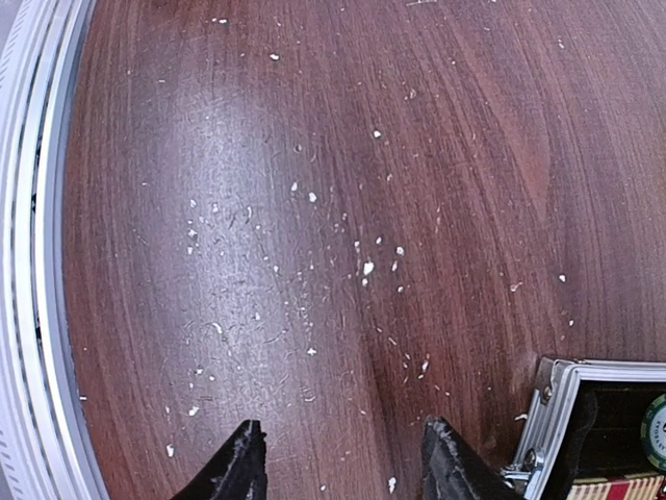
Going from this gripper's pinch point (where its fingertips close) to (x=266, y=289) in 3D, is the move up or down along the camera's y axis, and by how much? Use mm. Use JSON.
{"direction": "up", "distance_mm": 36}

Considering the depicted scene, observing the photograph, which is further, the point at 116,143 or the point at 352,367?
the point at 116,143

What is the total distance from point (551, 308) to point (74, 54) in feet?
1.179

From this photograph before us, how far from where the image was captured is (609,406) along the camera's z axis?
0.124 meters

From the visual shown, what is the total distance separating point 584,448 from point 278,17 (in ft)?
0.908

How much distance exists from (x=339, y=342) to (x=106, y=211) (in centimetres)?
14.9

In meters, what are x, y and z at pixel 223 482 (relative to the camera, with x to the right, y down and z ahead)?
(-0.024, 0.050, 0.060)

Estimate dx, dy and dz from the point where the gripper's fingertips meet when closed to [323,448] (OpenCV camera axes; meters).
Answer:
(-0.009, 0.039, 0.054)

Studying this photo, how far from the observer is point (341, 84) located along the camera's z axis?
0.162 metres

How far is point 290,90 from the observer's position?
6.50 inches

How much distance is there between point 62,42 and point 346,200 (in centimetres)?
28.7

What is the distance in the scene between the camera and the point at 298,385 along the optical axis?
15.0cm

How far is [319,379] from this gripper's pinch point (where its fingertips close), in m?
0.058

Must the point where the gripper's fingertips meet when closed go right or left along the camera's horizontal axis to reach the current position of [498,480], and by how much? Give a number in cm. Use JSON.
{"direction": "right", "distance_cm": 3.1}

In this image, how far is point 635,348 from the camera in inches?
5.13

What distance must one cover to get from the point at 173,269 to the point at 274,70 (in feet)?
0.376

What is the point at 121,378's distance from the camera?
0.532ft

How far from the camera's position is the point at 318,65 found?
165 millimetres

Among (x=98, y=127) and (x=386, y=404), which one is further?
(x=98, y=127)

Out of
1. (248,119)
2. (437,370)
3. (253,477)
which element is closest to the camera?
(253,477)

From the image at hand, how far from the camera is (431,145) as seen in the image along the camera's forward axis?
0.504 ft

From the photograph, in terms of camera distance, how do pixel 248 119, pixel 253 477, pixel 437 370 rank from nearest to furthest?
pixel 253 477 → pixel 437 370 → pixel 248 119

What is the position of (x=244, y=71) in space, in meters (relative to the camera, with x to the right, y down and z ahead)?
(-0.051, -0.095, 0.170)

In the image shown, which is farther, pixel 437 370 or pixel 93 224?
pixel 93 224

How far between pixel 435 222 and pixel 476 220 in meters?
0.019

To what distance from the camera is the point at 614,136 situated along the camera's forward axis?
0.142m

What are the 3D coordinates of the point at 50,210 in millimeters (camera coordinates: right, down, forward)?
(-192, -24, 181)
